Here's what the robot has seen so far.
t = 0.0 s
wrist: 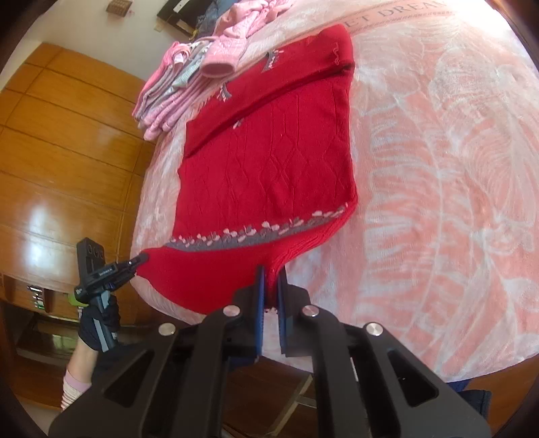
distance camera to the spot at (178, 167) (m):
0.525
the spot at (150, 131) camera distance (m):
0.669
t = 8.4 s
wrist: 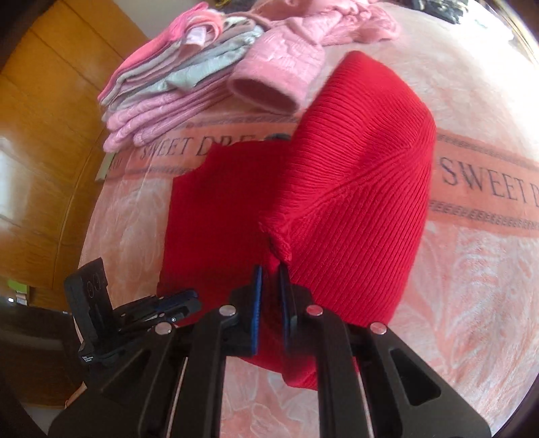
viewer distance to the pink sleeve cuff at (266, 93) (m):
0.280
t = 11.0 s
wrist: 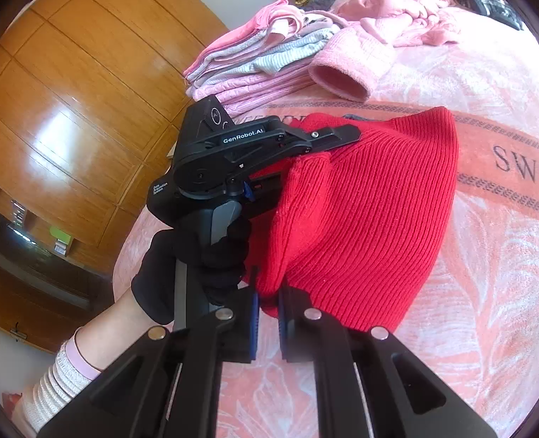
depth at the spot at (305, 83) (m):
0.418
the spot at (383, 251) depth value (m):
0.131
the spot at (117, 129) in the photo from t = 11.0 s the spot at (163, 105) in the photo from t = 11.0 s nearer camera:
spot at (117, 129) in the photo from t = 11.0 s
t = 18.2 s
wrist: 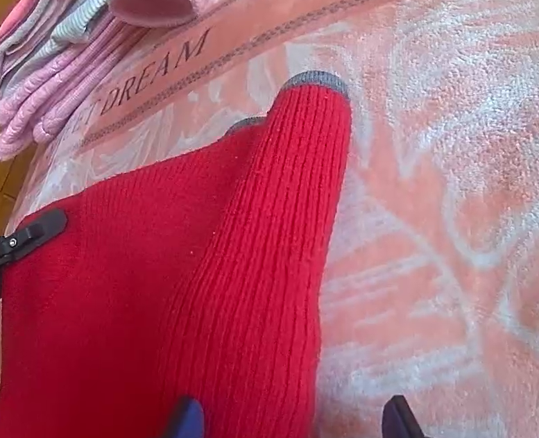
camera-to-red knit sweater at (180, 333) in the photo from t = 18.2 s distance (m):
0.141
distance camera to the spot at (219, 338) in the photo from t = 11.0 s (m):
0.067
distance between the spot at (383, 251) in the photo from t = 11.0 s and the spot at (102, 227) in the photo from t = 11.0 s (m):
1.791
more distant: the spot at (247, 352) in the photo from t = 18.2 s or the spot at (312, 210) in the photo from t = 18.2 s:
spot at (312, 210) in the photo from t = 18.2 s
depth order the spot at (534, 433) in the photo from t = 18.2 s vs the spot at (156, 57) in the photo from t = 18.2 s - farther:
spot at (156, 57) in the photo from t = 18.2 s
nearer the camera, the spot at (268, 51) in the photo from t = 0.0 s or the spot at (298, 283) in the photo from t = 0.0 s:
spot at (298, 283) in the photo from t = 0.0 s
